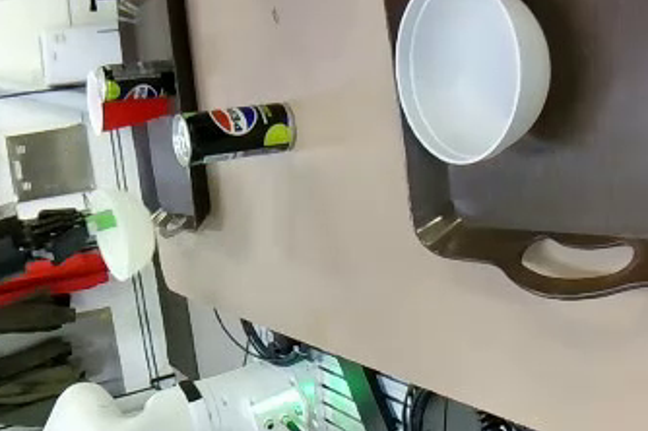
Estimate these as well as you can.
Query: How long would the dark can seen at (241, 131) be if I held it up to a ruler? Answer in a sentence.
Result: Measured along its longest side, the dark can seen at (241, 131) is about 123 millimeters.
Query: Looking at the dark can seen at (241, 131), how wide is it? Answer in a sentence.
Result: To grasp the dark can seen at (241, 131), the gripper must open about 46 millimeters.
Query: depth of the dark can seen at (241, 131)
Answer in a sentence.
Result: Looking through the camera, the dark can seen at (241, 131) is about 673 millimeters away.
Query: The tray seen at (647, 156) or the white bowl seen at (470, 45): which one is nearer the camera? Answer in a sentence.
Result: Depth-wise, of the tray seen at (647, 156) and the white bowl seen at (470, 45), the nearer is the tray.
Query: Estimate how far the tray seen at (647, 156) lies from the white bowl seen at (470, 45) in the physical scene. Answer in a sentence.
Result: The actual distance between the white bowl seen at (470, 45) and the tray seen at (647, 156) is close to 140 millimeters.
